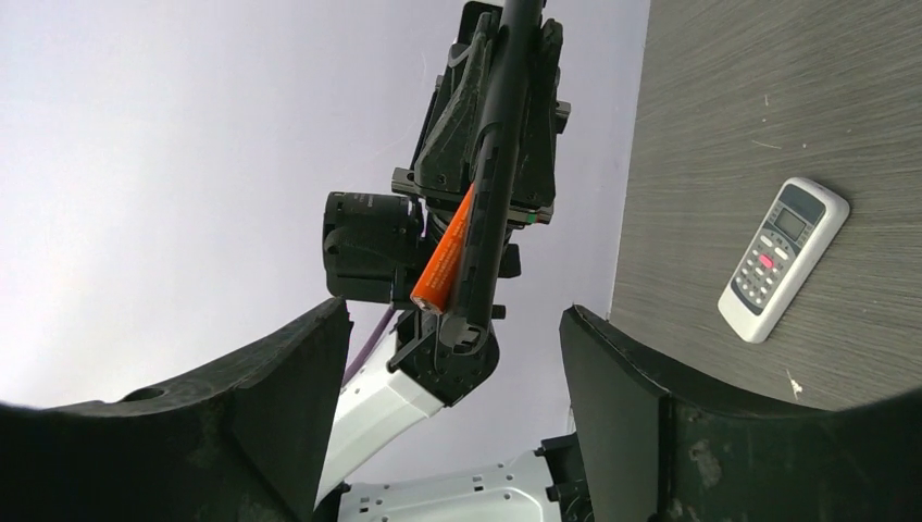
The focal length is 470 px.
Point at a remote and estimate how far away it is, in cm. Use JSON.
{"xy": [808, 212], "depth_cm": 34.0}
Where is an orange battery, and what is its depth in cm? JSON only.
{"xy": [431, 293], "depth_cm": 12.7}
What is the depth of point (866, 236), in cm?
31.2
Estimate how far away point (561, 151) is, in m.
0.73
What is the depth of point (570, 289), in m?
0.75
